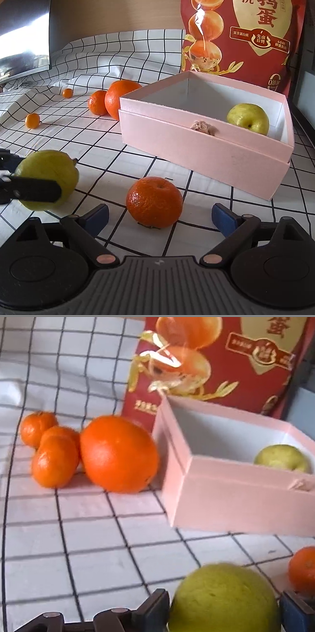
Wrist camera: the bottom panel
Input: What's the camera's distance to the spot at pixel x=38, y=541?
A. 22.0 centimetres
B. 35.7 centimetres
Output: A
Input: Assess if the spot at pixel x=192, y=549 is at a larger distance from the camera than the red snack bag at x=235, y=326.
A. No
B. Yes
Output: A
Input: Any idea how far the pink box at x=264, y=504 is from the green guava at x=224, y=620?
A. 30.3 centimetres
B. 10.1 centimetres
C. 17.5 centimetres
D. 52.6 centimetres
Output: C
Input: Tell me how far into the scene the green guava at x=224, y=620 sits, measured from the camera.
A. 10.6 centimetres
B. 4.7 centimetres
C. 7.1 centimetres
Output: A
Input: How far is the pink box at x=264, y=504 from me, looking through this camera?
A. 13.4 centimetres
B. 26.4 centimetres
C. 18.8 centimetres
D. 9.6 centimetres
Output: B
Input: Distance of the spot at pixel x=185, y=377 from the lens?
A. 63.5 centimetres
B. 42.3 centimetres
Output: B
